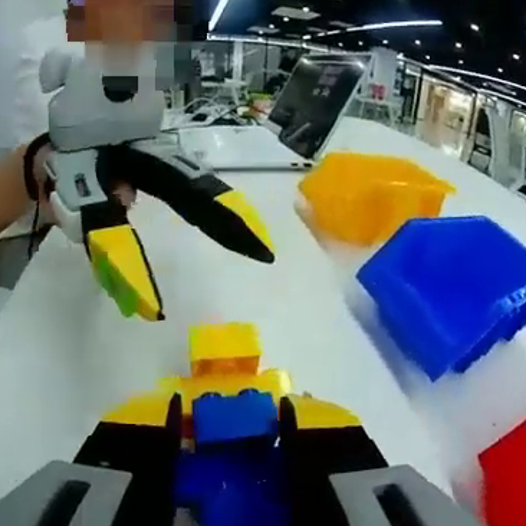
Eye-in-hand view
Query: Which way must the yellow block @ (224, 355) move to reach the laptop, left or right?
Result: right
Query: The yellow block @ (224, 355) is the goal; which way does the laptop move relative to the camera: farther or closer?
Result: closer
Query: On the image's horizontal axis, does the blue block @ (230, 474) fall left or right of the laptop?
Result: left
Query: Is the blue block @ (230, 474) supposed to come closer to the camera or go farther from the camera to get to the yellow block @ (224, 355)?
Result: farther
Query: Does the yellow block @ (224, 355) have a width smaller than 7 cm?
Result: yes
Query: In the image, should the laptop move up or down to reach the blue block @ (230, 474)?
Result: down
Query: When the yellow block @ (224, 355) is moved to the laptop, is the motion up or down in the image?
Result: up
